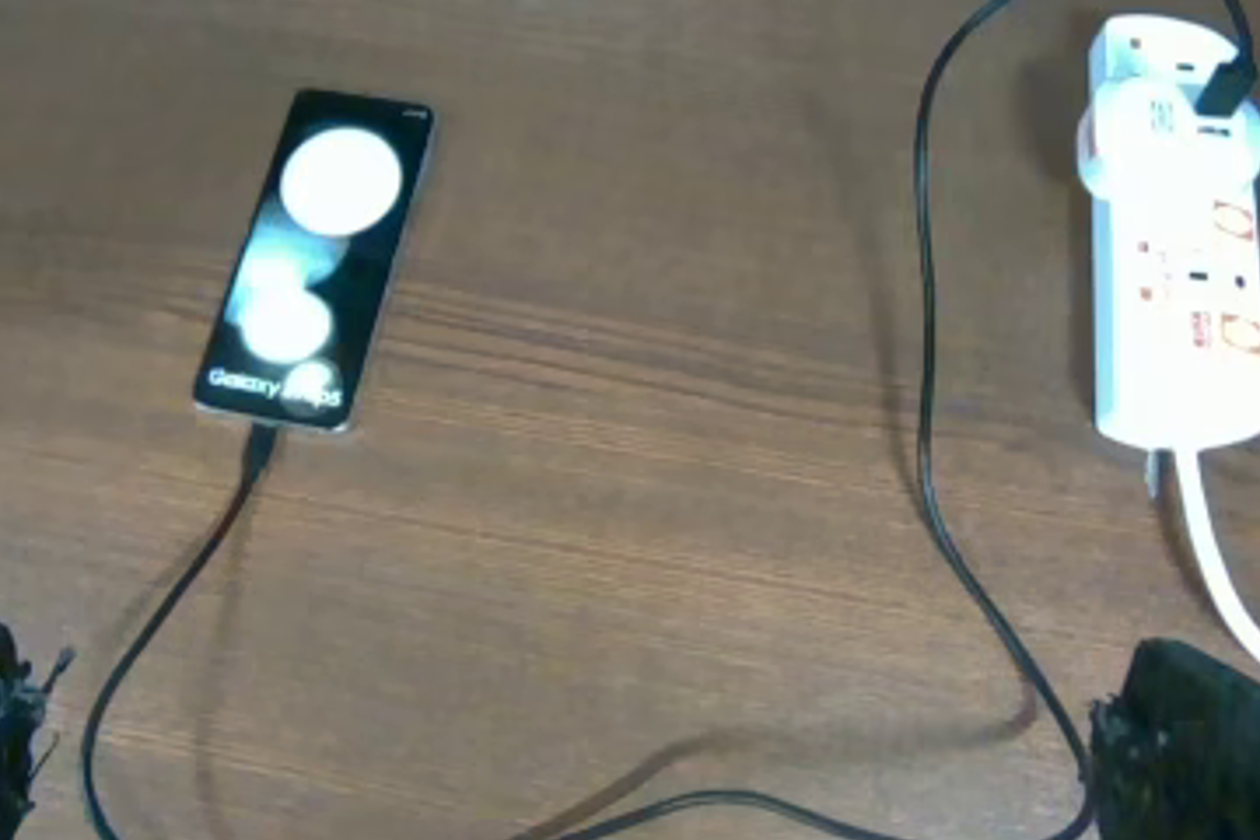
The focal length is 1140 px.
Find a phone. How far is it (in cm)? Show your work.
Position in the image: (302, 302)
Endpoints: (251, 238), (388, 278)
Size in the image = sqrt((388 - 251)^2 + (278 - 238)^2) = 143 px
True size: about 6.8 cm
Distance = focal length * true size / size in the image = 1140 * 6.8 / 143 = 54.2 cm
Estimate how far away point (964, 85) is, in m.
0.557
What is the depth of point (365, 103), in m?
0.554
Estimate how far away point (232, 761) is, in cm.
43.3
